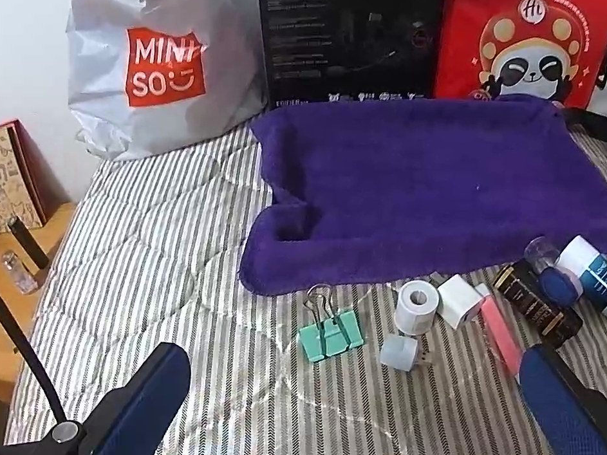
**Question:** Which half of the frame is the better place to drop a tool that must not touch the white plug cube at <461, 300>, right or left?
**Answer:** Left.

**Question:** Does a tool sliding straight from the green binder clip to the white plug cube at <461, 300> move toward the image's left edge?
**Answer:** No.

